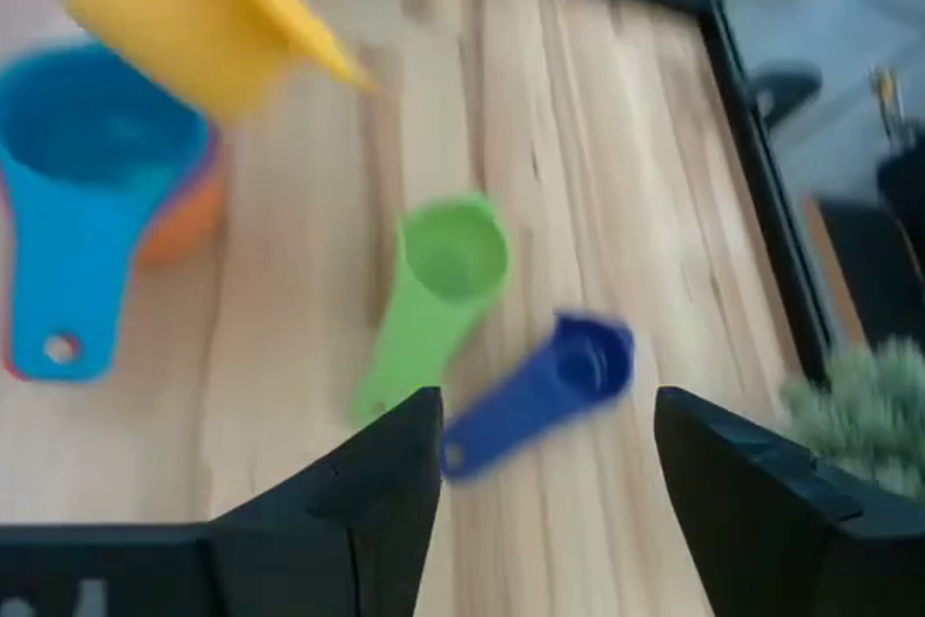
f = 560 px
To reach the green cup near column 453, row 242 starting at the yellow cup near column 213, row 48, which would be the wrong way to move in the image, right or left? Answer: Left
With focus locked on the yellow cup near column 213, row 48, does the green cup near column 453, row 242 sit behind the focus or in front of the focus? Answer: Behind the focus
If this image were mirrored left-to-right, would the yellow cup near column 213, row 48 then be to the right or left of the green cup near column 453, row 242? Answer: Right
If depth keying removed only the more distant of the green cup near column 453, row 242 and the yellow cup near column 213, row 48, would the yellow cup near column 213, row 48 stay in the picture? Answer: Yes
